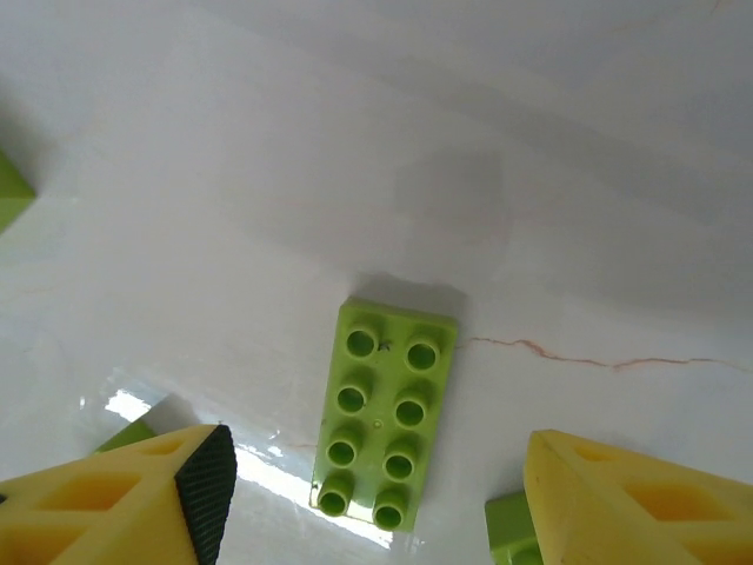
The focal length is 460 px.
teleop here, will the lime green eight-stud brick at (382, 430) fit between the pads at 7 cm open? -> Yes.
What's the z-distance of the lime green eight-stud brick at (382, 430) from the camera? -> 13.1 cm.
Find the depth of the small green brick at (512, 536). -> 12.2 cm.
